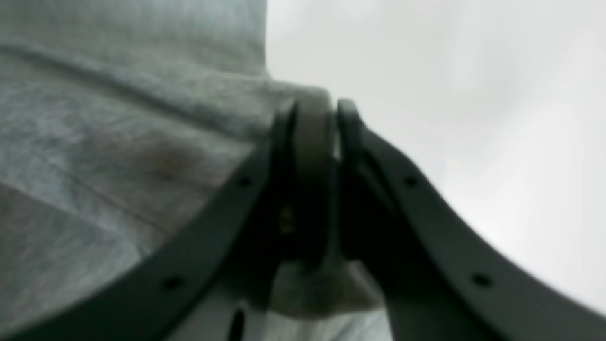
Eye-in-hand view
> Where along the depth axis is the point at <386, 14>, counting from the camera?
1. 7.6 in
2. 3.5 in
1
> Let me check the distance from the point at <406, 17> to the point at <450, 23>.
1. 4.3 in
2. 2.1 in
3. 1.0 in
3
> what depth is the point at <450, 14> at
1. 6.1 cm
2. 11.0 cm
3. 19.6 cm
3
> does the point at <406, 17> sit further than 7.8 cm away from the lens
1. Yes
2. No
1
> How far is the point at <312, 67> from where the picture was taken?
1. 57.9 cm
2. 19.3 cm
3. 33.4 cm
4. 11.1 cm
2
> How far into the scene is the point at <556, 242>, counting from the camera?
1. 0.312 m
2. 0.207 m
2
